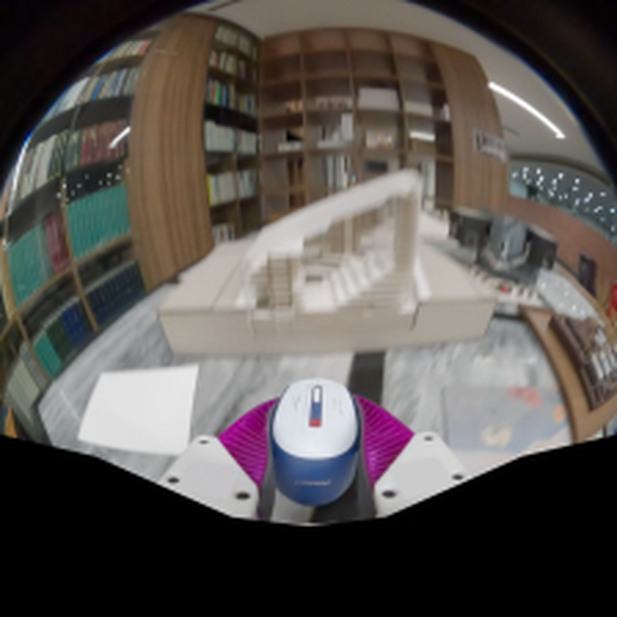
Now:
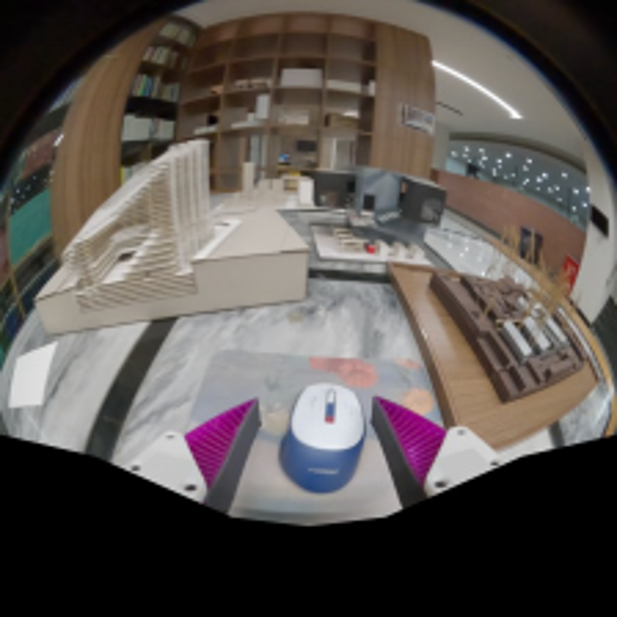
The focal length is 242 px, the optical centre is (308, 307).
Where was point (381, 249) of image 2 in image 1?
[512, 290]
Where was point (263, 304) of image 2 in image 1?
[456, 341]
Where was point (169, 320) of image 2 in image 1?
[376, 354]
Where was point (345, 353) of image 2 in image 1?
[522, 383]
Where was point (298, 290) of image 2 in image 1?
[482, 330]
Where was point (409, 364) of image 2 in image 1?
[552, 389]
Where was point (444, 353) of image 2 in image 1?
[566, 380]
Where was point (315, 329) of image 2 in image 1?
[499, 364]
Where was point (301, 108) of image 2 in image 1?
[383, 131]
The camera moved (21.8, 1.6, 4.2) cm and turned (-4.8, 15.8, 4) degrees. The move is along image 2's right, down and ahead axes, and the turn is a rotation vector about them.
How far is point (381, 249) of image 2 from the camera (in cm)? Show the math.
In image 1: (512, 290)
Lens distortion: too large to triangulate
Estimated depth ≈ 54.9 cm
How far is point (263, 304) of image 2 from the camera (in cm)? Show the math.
In image 1: (456, 341)
Lens distortion: too large to triangulate
Estimated depth ≈ 37.0 cm
